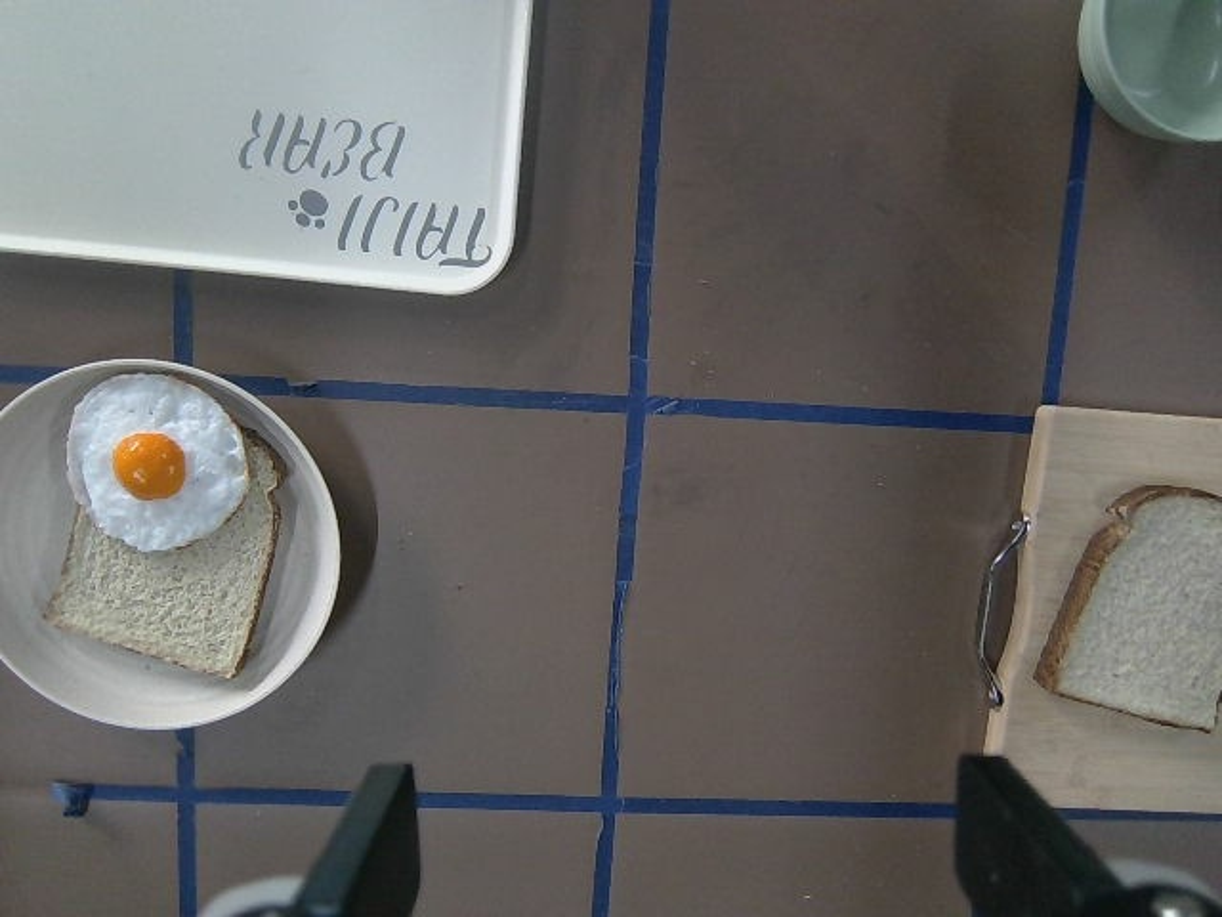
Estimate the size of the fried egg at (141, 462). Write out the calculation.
Real size ≈ 8.9 cm
Edges: (67, 462), (245, 462)
Size in pixels = 245 − 67 = 178 px
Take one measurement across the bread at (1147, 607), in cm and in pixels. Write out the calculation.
Real size ≈ 13.1 cm
Edges: (1122, 709), (1177, 488)
Size in pixels = √((1177 − 1122)² + (709 − 488)²) = 228 px
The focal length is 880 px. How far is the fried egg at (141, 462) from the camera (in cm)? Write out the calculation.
Distance = focal length × real size ÷ size in pixels = 880 × 8.9 ÷ 178 = 44.0 cm
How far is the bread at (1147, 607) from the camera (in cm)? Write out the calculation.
Distance = focal length × real size ÷ size in pixels = 880 × 13.1 ÷ 228 = 50.6 cm
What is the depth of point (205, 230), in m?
0.460
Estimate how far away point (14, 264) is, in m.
0.458
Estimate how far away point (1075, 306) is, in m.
0.494
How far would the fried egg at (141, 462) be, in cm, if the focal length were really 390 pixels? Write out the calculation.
Distance = focal length × real size ÷ size in pixels = 390 × 8.9 ÷ 178 = 19.5 cm
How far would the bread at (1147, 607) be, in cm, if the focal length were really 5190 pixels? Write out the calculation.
Distance = focal length × real size ÷ size in pixels = 5190 × 13.1 ÷ 228 = 298.2 cm
